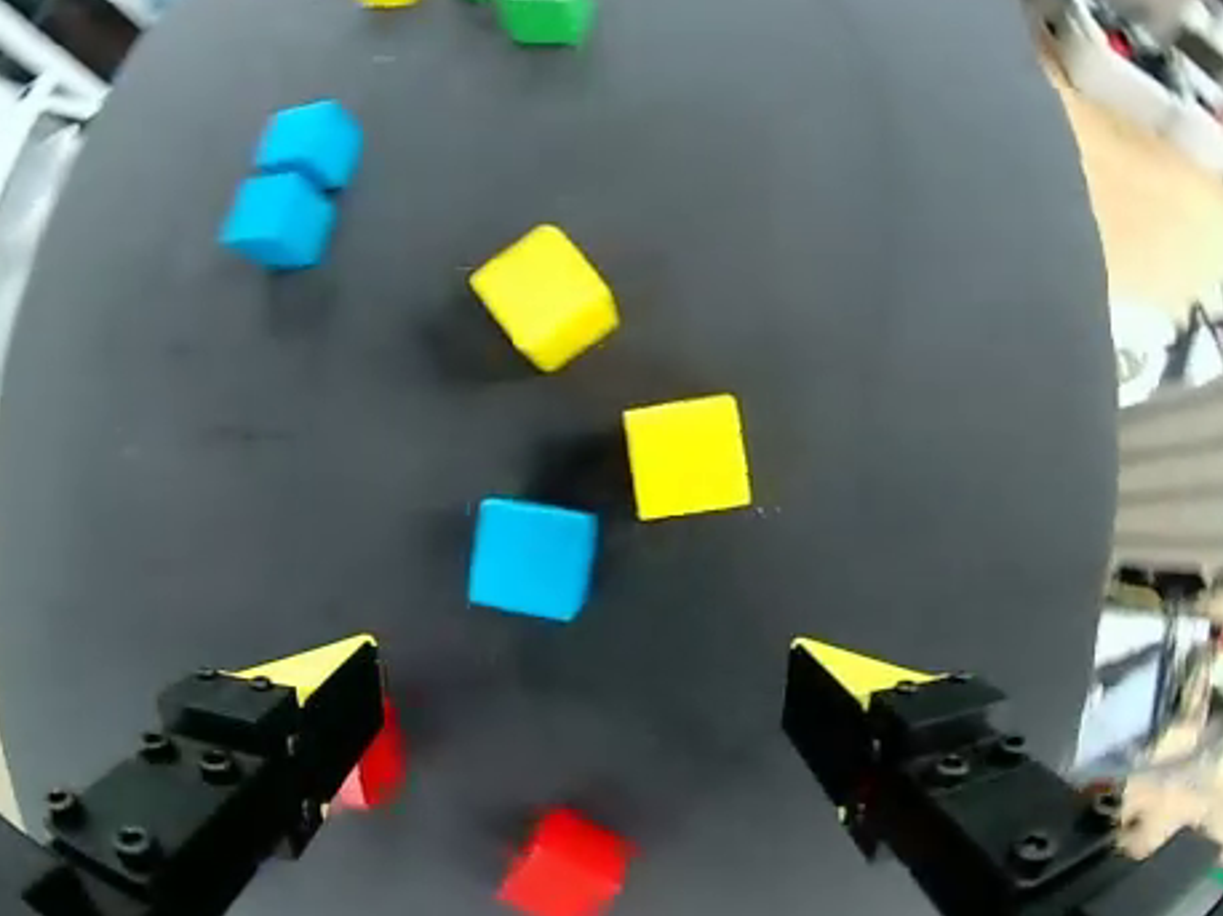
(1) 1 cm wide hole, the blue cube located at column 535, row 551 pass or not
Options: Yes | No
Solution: No
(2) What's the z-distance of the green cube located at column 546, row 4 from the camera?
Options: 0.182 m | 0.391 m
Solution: 0.182 m
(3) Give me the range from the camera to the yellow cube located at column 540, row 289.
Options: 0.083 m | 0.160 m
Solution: 0.160 m
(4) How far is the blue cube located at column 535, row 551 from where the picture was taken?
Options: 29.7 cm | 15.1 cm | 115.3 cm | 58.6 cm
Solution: 15.1 cm
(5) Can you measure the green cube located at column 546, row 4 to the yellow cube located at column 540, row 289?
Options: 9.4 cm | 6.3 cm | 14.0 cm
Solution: 14.0 cm
